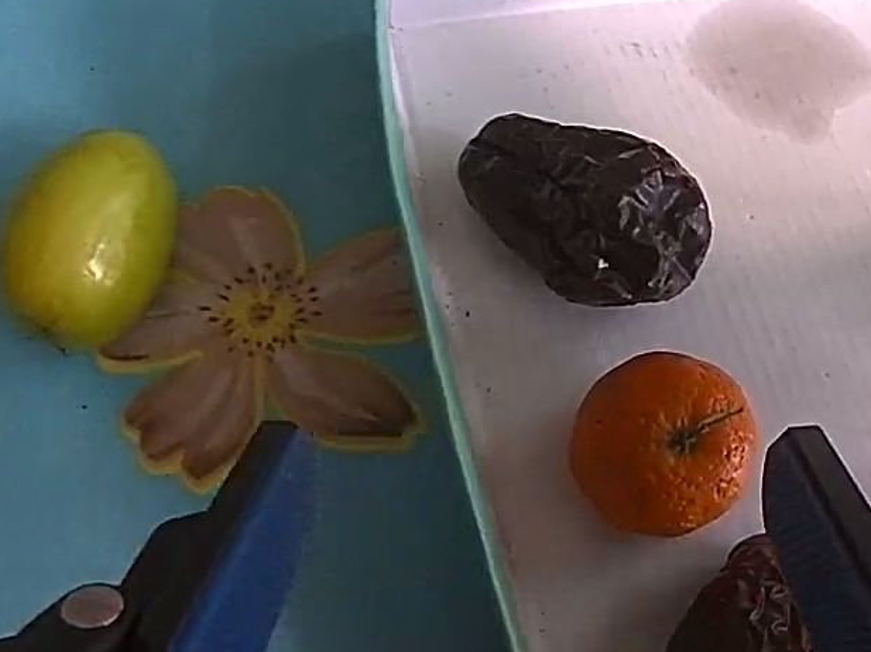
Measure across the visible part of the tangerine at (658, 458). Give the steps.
Physical size ≈ 3.5 cm
Edge pixels: (636, 532), (689, 355)
Apparent size = √((689 − 636)² + (532 − 355)²) = 185 px
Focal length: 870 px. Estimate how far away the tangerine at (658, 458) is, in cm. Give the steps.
Depth = focal length × physical size / apparent size = 870 × 3.5 / 185 = 16.5 cm
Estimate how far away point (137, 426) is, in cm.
17.1
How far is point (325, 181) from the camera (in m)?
0.207
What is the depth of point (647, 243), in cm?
17.0
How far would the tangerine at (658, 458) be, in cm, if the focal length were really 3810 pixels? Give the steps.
Depth = focal length × physical size / apparent size = 3810 × 3.5 / 185 = 72.1 cm
